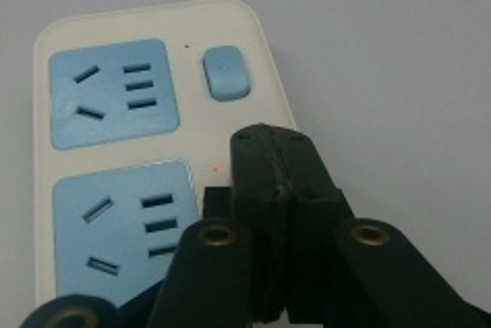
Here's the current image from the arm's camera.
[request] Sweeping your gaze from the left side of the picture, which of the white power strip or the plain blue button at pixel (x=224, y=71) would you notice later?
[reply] The plain blue button
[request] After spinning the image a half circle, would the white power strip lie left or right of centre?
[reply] Right
